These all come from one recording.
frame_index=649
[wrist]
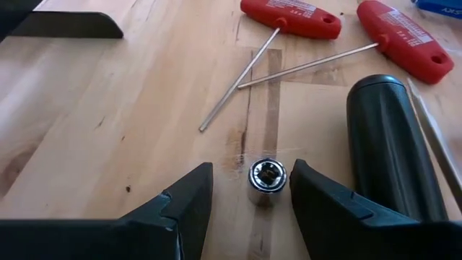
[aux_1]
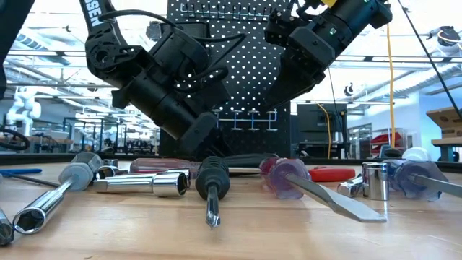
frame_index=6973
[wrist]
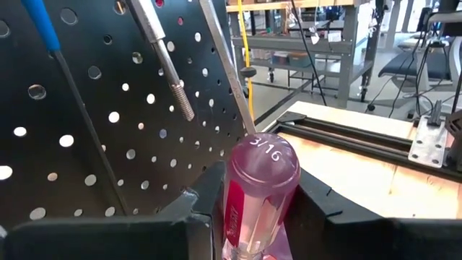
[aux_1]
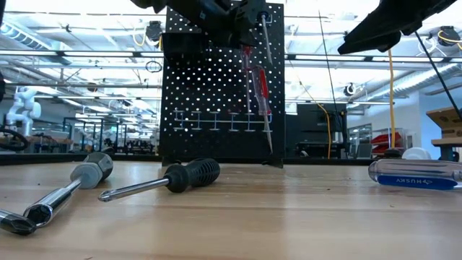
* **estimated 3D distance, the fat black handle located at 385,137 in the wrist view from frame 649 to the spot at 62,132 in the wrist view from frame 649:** 7 in
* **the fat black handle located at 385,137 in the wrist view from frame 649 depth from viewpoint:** 4 in
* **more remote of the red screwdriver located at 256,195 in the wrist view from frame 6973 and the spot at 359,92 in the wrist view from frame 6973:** The spot at 359,92 in the wrist view from frame 6973
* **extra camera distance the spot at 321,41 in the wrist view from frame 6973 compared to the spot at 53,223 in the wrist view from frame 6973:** 68 in
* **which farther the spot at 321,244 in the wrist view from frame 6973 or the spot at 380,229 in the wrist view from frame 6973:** The spot at 321,244 in the wrist view from frame 6973
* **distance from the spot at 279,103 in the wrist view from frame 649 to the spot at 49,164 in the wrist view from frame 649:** 5 in
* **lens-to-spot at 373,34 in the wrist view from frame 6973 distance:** 78 in
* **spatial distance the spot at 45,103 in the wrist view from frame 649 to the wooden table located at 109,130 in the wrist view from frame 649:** 2 in
